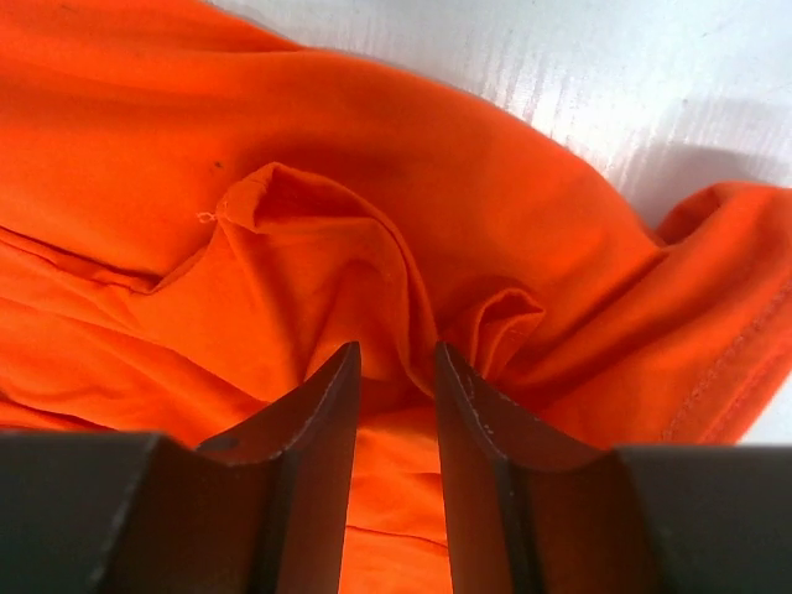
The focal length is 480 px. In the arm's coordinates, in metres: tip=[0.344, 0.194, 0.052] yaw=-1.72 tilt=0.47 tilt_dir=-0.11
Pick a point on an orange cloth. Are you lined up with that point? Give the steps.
Orange cloth: pixel (232, 201)
Going straight down, the gripper lands at: (393, 347)
Gap right in the image ~ -0.047 m
Gap up in the image ~ 0.046 m
Image right, in the arm's axes = (cos(yaw), sin(yaw)) = (cos(-1.72), sin(-1.72)) = (-0.149, -0.989)
Image up, in the arm's axes = (-sin(yaw), cos(yaw)) = (0.989, -0.149)
Move = gap right * image right + gap up * image up = -0.047 * (-0.149, -0.989) + 0.046 * (0.989, -0.149) = (0.052, 0.040) m
Target = tip + move = (0.344, 0.194) + (0.052, 0.040) = (0.396, 0.234) m
Distance to move = sqrt(0.052**2 + 0.040**2) = 0.066 m
Lined up (within 0.02 m)? 0.066 >= 0.02, so no
